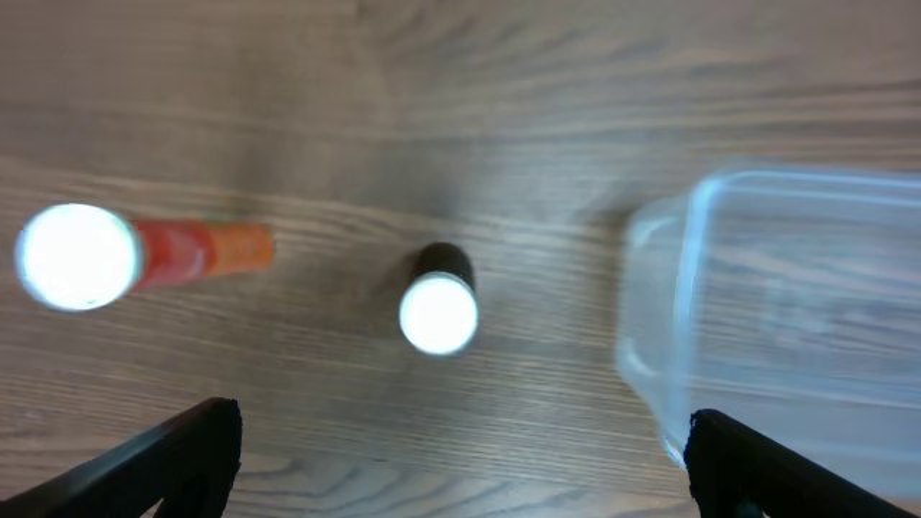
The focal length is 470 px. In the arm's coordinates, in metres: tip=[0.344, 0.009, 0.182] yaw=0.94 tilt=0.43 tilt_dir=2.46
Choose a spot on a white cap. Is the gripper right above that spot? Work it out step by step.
White cap: at (78, 245)
Going straight down, the gripper lands at: (455, 343)
Gap right in the picture ≈ -0.122 m
Gap up in the picture ≈ 0.036 m
Picture right, in the arm's axes = (cos(yaw), sin(yaw)) = (cos(0.94), sin(0.94)) = (0.590, 0.808)
Picture up, in the arm's axes = (-sin(yaw), cos(yaw)) = (-0.808, 0.590)
Move = gap right × picture right + gap up × picture up = -0.122 × (0.590, 0.808) + 0.036 × (-0.808, 0.590) = (-0.101, -0.077) m
Target = tip + move = (0.344, 0.009) + (-0.101, -0.077) = (0.243, -0.068) m
Distance to move = √((-0.101)² + (-0.077)²) = 0.127 m
Lined up (within 0.02 m)? 0.127 ≥ 0.02, so no
